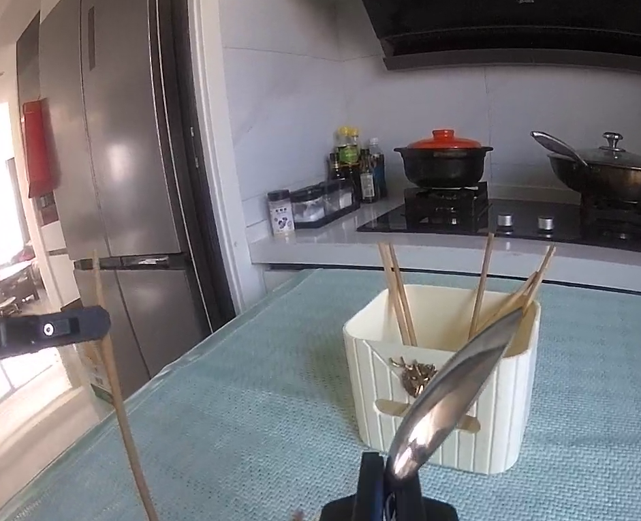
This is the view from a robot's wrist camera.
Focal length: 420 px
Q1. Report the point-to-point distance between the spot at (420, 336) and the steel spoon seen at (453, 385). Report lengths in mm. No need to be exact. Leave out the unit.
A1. 323

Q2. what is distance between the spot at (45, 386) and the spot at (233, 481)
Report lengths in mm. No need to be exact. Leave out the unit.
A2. 3485

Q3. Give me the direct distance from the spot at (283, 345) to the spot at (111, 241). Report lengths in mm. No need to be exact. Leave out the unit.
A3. 961

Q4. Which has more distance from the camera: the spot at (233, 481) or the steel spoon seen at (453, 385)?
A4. spot at (233, 481)

